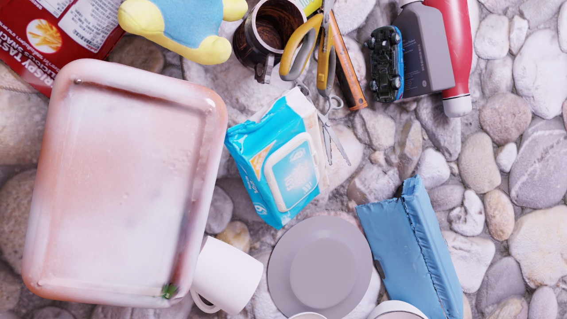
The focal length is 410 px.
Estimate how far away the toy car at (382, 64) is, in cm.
65.3
